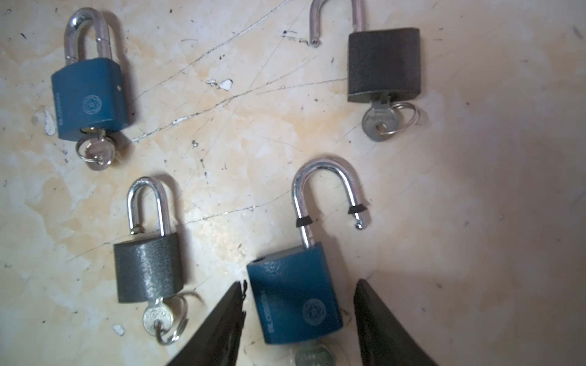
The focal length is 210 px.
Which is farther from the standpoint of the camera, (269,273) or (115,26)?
(115,26)

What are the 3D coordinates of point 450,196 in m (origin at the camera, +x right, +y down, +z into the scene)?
(0.072, 0.008, 0.097)

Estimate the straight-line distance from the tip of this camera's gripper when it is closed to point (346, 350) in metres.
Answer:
0.037

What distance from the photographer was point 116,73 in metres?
0.116

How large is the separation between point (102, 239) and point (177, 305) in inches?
2.33

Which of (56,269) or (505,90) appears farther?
(56,269)

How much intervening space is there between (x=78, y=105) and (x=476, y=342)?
0.737 ft

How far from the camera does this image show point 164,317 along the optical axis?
107mm

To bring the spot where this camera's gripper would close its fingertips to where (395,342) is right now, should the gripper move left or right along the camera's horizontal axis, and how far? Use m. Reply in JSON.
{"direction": "right", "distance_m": 0.031}

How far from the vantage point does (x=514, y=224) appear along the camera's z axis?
9.3cm

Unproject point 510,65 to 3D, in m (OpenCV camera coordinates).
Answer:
(0.100, -0.050, 0.096)

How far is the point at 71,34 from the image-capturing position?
0.407 feet

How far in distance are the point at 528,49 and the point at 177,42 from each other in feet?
0.591

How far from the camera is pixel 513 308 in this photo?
0.299 ft

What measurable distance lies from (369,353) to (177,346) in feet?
0.230

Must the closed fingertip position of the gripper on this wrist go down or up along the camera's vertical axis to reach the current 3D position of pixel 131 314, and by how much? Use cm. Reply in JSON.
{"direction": "down", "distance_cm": 2.1}

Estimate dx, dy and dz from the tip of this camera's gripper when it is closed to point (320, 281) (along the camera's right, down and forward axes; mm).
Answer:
(11, -8, -5)

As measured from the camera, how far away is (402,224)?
99 millimetres

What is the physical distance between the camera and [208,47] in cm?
11.7

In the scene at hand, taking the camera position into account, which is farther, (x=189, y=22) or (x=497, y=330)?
(x=189, y=22)

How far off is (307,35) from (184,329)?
133 millimetres

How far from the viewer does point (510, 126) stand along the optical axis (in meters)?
0.095

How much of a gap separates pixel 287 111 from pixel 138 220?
3.97 inches

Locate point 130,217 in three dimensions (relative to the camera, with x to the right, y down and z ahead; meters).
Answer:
(-0.092, 0.020, 0.113)

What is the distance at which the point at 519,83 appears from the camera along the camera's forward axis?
0.313ft
